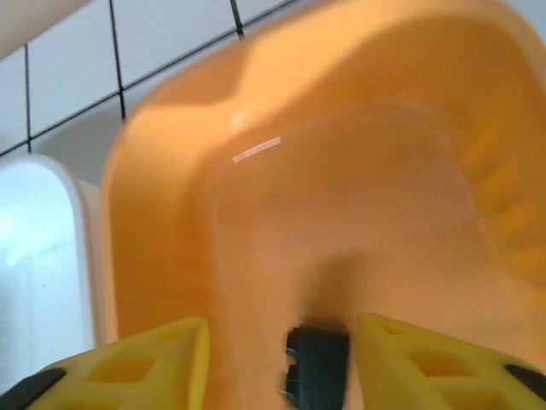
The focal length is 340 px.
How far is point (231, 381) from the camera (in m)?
0.169
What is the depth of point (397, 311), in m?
0.150
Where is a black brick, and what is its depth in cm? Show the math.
Pixel: (318, 366)
Endpoints: (290, 367), (347, 368)
Span in pixels = sqrt((347 - 290)**2 + (368 - 367)**2) = 57 px
Physical span ~ 2.3 cm
Depth = focal length * physical span / span in pixels = 340 * 2.3 / 57 = 13.7 cm
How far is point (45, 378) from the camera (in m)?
0.061
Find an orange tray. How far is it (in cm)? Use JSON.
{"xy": [358, 153], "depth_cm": 16.8}
